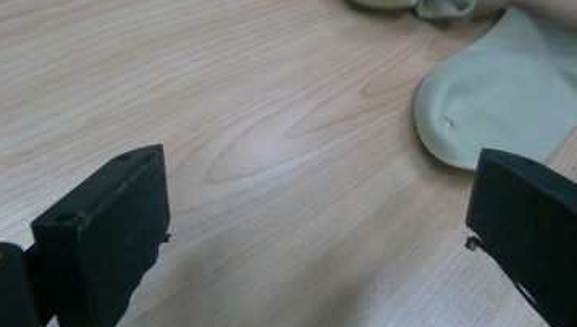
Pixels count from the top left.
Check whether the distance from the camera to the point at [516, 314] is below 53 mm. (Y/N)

N

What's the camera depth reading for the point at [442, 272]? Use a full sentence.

In this image, the depth of the point at [442, 272] is roughly 129 mm.

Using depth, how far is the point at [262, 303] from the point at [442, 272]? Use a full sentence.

As the crow flies, the point at [262, 303] to the point at [442, 272] is 67 mm.

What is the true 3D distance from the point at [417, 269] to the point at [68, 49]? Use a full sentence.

The point at [417, 269] and the point at [68, 49] are 170 mm apart.

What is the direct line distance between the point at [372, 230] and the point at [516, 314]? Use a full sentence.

The vector from the point at [372, 230] to the point at [516, 314] has a length of 58 mm.

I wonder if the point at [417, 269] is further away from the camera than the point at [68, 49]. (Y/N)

N

